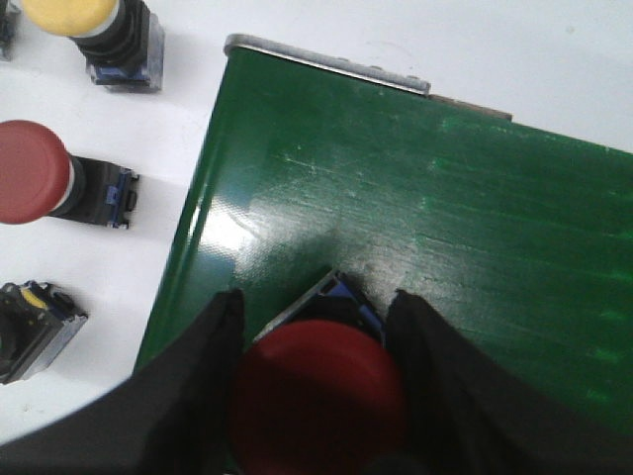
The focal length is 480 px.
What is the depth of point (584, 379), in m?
0.174
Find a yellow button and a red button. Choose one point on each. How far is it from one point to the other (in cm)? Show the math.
Yellow button: at (57, 17), depth ≈ 18.3 cm
Red button: at (34, 155), depth ≈ 17.6 cm
Difference across the image ≈ 5.3 cm
Depth difference = 18.3 - 17.6 = 0.7 cm
Distance = √(difference across the image² + depth difference²) = √(5.3² + 0.7²) = 5.3 cm
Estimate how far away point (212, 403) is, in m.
0.094
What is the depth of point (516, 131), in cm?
18.2
